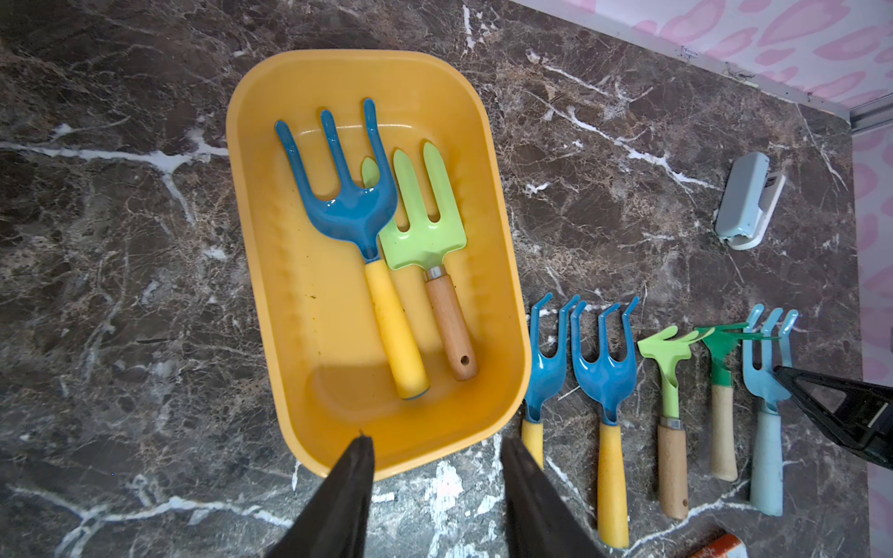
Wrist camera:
Prompt: To put the yellow-orange plastic storage box near (309, 309) dead centre, is aiming the camera a bit more to the right the correct fix?
Response: No

Prompt: Which way does the yellow-orange plastic storage box near (309, 309) travel if it's shoved outward, away from the photo's middle, left or right?
Response: Left

